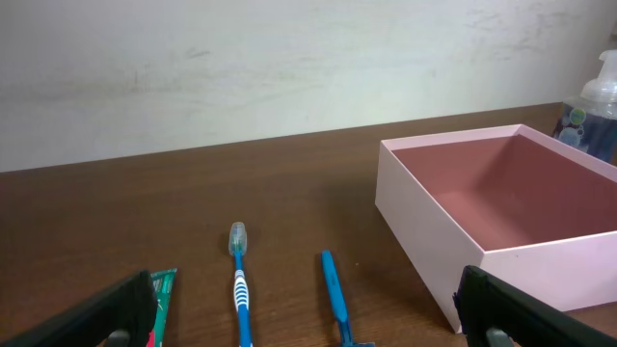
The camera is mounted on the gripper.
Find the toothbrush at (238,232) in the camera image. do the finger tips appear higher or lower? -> lower
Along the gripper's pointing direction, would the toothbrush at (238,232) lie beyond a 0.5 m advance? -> no
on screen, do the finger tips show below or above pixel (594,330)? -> above
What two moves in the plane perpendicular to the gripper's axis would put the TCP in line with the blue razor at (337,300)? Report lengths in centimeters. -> 2.6 cm right; 15.5 cm down
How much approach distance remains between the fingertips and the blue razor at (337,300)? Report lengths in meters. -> 0.133 m
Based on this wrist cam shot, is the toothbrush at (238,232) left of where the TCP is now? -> yes
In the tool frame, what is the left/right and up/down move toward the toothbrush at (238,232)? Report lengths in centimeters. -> 8.0 cm left; 14.3 cm down
